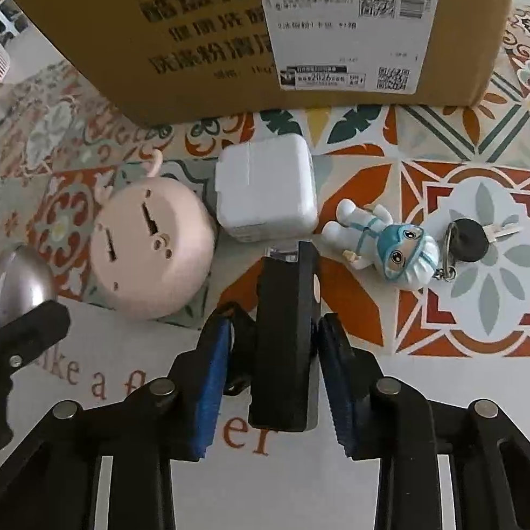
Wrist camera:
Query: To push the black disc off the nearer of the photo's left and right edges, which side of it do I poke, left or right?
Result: left
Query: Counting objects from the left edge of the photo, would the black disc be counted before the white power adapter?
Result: no
